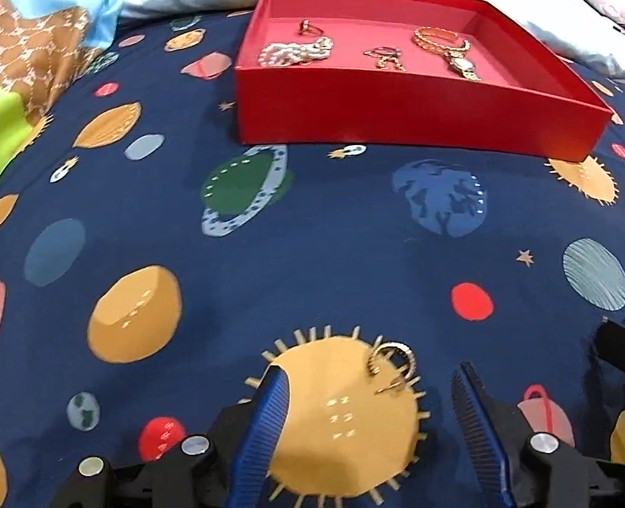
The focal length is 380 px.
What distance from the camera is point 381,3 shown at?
0.34 metres

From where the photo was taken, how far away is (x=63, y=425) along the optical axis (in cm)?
11.5

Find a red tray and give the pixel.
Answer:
[418,114]

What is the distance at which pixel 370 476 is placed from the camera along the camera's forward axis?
0.372ft

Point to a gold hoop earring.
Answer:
(393, 365)

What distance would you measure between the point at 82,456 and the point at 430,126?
0.24 m

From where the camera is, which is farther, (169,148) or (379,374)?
(169,148)

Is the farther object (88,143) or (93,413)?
(88,143)

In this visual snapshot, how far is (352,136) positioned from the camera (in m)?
0.21

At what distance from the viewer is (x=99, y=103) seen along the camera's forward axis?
251 mm

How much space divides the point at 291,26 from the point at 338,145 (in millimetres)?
209

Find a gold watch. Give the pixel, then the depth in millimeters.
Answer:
[445,50], 304 millimeters

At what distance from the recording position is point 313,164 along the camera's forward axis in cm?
20.2

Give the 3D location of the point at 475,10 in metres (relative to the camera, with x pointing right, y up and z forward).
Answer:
(0.172, 0.283, 0.333)

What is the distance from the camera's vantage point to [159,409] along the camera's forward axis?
0.408 ft

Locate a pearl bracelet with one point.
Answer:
[295, 54]

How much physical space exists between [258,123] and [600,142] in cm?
28.4

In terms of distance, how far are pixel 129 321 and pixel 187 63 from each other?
234 mm

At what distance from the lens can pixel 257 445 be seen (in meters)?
0.09

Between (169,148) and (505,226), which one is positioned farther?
(169,148)

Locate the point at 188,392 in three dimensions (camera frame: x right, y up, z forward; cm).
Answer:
(-4.8, -5.1, 12.9)
